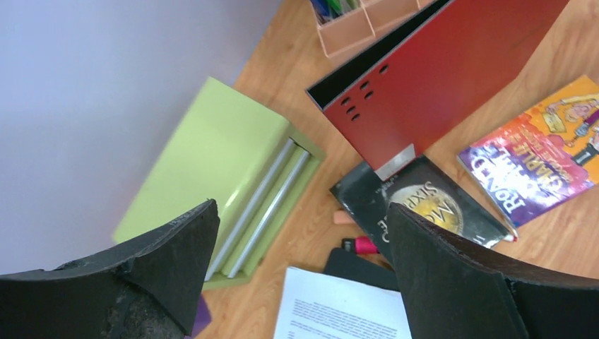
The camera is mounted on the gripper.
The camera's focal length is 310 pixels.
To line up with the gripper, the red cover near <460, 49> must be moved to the left in this image.
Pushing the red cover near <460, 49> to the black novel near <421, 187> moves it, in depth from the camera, farther
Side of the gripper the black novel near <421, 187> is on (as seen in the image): right
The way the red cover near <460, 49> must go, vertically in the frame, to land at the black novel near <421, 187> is down.
